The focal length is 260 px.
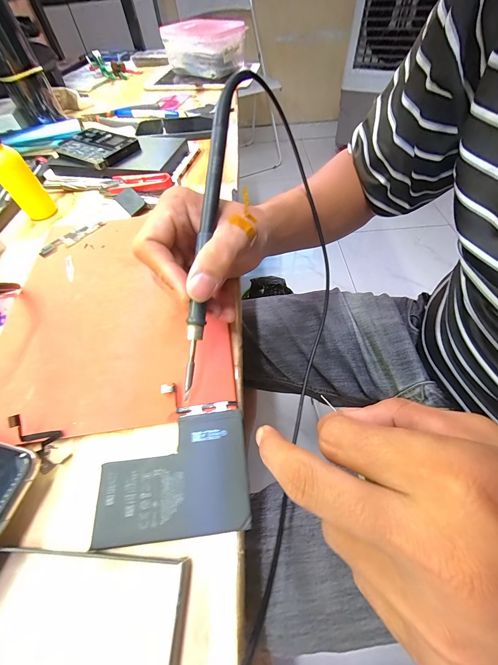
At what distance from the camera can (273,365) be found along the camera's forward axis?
45.7cm

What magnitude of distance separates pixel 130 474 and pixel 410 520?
0.149 m

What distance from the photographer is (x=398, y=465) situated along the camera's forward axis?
88 millimetres

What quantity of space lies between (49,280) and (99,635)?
0.269 meters

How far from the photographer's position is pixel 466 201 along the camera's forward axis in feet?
0.697

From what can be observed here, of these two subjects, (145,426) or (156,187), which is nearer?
(145,426)

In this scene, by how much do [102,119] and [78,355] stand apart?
51.5 centimetres

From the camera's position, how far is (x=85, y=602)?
0.127 m

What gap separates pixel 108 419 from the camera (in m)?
0.179

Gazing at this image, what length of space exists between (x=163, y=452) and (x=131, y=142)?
0.411 m

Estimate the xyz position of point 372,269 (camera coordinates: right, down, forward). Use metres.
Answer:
(0.556, -0.285, 1.180)

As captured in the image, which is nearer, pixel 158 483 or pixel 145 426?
pixel 158 483

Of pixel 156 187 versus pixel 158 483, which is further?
pixel 156 187

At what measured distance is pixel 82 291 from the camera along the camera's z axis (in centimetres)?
24.8

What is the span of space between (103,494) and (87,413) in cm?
5.4

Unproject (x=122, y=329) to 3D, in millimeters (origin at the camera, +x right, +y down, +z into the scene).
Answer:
(-108, -2, 222)

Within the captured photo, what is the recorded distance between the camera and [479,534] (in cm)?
7.1

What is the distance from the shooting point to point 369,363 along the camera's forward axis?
0.378 m

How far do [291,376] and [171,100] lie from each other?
2.003 ft

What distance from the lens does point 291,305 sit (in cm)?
45.6

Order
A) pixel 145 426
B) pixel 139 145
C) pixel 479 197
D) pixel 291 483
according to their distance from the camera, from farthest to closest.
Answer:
pixel 139 145, pixel 479 197, pixel 145 426, pixel 291 483

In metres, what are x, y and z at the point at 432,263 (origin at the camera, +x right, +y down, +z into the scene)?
(0.801, -0.301, 1.141)

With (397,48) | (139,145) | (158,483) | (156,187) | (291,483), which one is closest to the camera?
(291,483)
